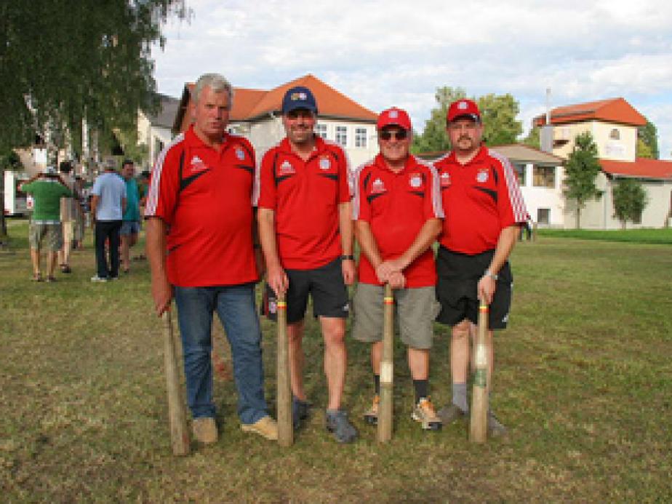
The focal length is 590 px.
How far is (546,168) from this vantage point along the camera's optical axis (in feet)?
148

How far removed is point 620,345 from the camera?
6.59 metres

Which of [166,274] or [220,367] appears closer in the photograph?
[166,274]

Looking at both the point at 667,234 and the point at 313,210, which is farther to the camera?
the point at 667,234

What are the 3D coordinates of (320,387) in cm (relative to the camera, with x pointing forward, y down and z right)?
(505, 115, -13)

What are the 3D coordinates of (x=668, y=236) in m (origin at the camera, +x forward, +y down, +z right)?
(32.75, -0.88, 18.27)

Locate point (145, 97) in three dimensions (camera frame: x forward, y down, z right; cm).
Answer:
(2655, -694, -859)

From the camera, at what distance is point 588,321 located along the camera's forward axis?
309 inches

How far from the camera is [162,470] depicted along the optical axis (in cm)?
345

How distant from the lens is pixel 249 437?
12.9 feet

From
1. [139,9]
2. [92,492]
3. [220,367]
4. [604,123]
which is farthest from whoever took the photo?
[604,123]

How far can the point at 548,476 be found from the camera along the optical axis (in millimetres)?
3401

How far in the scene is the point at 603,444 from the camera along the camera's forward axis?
385 centimetres

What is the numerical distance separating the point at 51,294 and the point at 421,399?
23.8 feet

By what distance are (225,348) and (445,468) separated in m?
3.51

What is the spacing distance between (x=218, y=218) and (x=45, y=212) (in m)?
8.14

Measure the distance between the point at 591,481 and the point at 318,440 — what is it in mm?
1650

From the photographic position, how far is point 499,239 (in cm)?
400

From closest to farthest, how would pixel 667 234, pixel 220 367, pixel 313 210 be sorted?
pixel 313 210 → pixel 220 367 → pixel 667 234

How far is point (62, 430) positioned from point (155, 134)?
224 ft

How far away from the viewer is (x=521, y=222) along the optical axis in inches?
154

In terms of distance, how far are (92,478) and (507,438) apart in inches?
102

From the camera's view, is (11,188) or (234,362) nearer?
(234,362)
